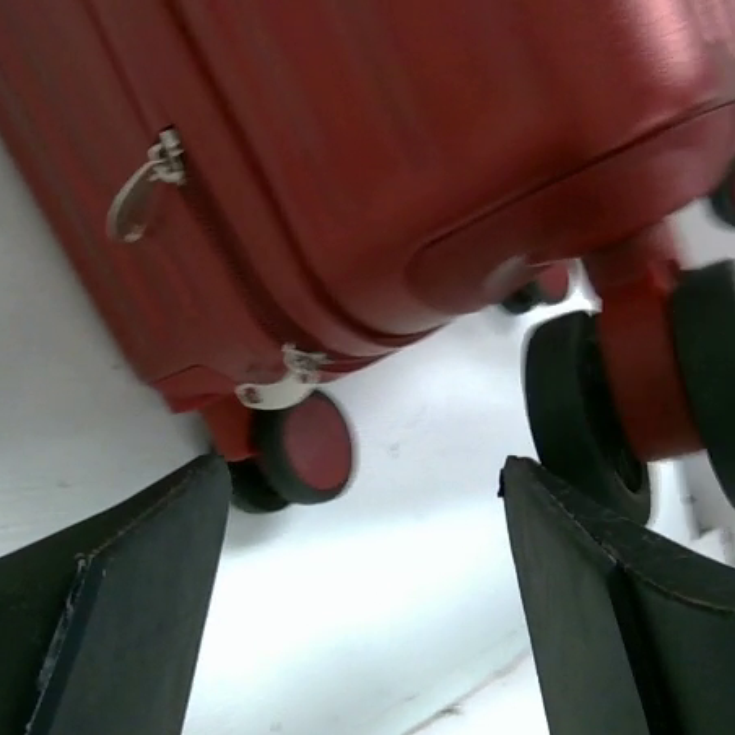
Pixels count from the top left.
1. If the wheel at 303,447 were moved to exactly where the shell at 404,163 is, would it look bigger in the photo?
yes
2. If a torch held at the camera lights two identical objects, which ends up lit more strongly, the wheel at 303,447 or the shell at 404,163?
the shell
